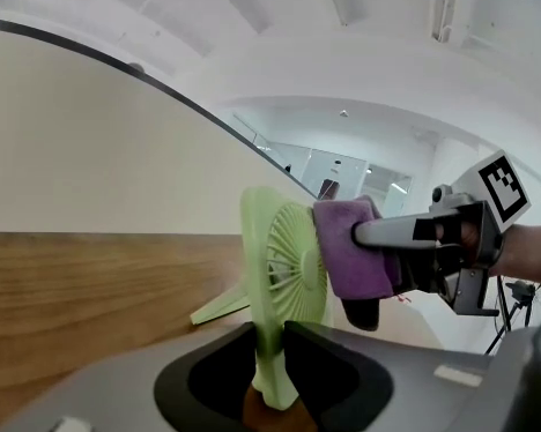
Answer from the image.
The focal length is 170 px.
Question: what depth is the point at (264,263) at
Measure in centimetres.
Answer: Approx. 11 cm

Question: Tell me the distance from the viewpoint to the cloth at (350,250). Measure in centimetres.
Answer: Approx. 17 cm

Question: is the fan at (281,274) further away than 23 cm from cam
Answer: No

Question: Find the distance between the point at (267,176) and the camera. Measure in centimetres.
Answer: Approx. 59 cm

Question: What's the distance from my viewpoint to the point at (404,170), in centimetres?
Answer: Approx. 288 cm

